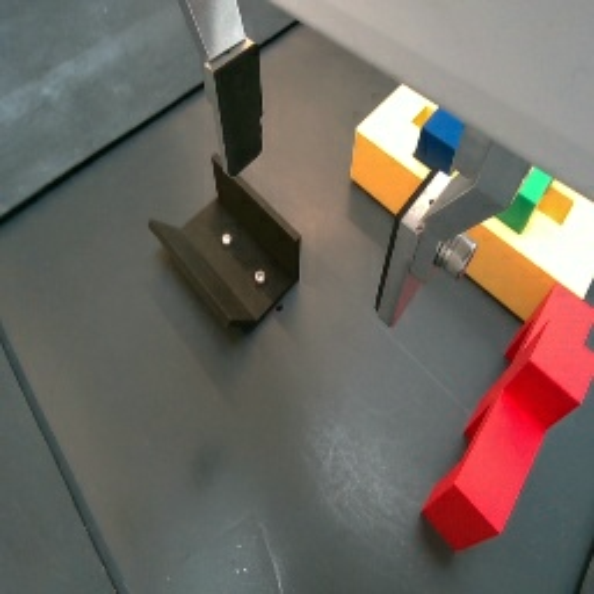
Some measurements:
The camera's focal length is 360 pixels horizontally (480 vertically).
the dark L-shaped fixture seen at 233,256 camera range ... 36.2 cm
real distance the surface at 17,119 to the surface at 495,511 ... 51.4 cm
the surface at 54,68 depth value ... 40.6 cm
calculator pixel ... not visible
